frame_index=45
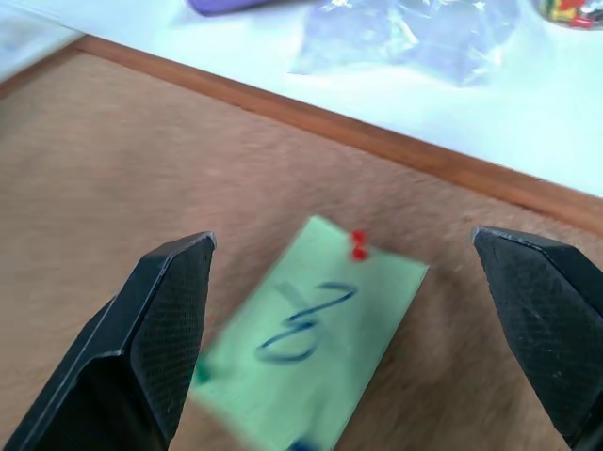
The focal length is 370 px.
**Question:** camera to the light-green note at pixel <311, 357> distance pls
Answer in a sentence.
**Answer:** It's roughly 12.8 centimetres from the lens.

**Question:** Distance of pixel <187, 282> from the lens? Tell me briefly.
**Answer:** Around 8.3 centimetres.

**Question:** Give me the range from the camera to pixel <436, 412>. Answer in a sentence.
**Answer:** Its depth is about 11.5 centimetres.

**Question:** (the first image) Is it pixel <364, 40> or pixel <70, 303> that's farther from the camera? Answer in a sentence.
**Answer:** I'd go with pixel <364, 40>.

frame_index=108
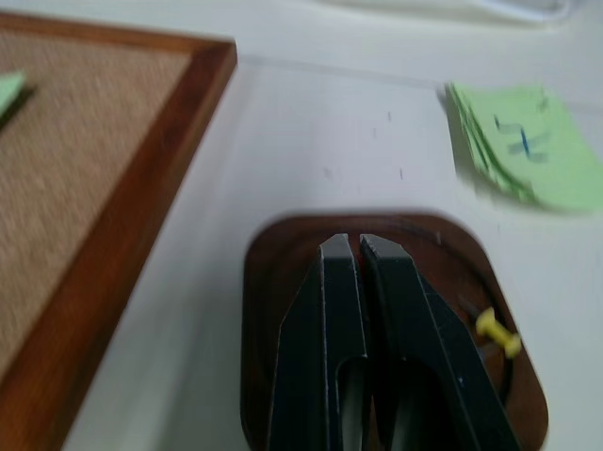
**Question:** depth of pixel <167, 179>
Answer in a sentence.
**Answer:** It's roughly 15.8 centimetres from the lens.

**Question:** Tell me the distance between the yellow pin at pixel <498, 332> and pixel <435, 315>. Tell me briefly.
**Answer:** 7.9 centimetres or so.

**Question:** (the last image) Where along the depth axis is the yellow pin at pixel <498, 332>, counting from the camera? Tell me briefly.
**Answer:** 12.6 centimetres or so.

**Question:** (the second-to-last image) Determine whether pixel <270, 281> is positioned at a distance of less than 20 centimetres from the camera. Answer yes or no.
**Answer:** yes

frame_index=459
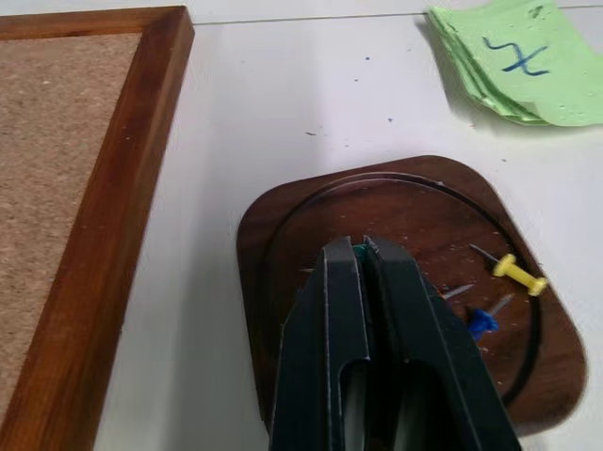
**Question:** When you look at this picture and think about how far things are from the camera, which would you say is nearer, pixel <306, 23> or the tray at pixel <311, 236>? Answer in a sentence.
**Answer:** The tray at pixel <311, 236> is nearer the lens.

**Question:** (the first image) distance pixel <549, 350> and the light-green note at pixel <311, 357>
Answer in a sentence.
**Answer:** My estimate is 7.5 centimetres.

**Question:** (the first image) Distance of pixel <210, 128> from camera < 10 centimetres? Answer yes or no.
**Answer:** no

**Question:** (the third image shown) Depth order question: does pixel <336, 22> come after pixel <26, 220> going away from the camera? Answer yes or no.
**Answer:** yes

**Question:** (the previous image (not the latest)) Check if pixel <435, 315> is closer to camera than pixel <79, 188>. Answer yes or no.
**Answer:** yes

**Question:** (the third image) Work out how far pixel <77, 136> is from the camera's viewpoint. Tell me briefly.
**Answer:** Somewhere near 17.3 centimetres.

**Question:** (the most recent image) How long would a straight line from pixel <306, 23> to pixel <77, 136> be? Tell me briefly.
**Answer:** 15.5 centimetres or so.

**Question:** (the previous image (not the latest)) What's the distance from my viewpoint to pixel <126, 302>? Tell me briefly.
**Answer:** Close to 13.2 centimetres.

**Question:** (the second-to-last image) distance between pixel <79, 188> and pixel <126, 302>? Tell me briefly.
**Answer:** Just about 5.4 centimetres.

